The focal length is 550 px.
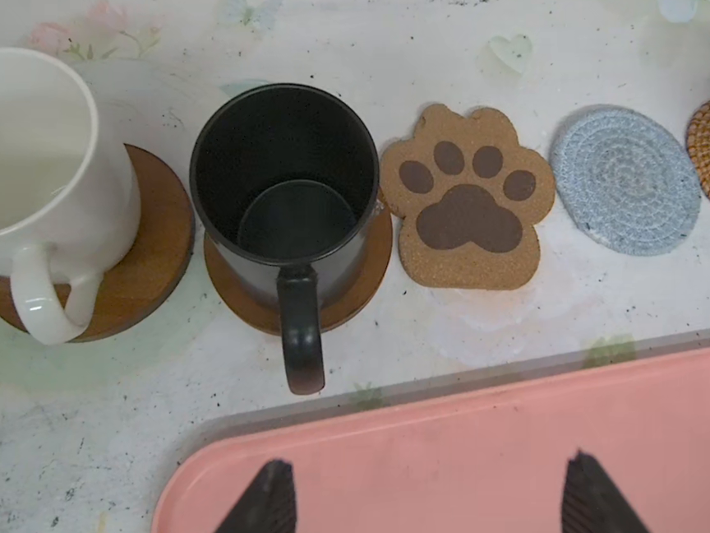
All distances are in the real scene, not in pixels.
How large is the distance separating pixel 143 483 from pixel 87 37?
0.864 feet

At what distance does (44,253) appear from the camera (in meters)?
0.239

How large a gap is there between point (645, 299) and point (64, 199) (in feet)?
1.050

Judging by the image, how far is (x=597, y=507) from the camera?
0.082 metres

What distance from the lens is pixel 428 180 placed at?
0.352 meters

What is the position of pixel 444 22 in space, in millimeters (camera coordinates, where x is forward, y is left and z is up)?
(395, -68, 173)

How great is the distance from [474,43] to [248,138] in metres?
0.205

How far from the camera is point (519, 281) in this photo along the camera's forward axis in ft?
1.103

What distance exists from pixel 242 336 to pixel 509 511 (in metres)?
0.170

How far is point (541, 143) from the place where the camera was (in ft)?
1.210

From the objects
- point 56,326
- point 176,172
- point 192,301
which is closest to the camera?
point 56,326

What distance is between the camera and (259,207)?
1.085 ft

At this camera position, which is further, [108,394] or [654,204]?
[654,204]

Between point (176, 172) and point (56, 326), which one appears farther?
point (176, 172)

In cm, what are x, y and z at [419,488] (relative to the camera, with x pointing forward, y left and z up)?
(30.9, -3.7, -10.7)

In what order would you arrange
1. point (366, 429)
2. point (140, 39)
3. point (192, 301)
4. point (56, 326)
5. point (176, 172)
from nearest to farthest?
1. point (56, 326)
2. point (366, 429)
3. point (192, 301)
4. point (176, 172)
5. point (140, 39)

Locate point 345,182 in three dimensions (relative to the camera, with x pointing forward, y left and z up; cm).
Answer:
(31.0, 0.4, 4.5)

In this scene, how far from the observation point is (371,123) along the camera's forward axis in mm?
369

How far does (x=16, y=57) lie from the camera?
248 mm

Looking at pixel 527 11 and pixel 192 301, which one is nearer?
pixel 192 301

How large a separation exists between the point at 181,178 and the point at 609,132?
28.8cm

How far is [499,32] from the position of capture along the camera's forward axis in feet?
1.293

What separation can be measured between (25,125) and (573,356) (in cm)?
31.4
